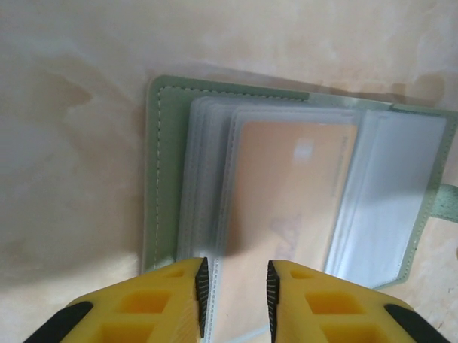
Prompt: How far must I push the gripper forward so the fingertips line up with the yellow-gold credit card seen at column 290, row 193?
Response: It's 1.0 in.

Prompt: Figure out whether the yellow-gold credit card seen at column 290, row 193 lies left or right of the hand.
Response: Right!

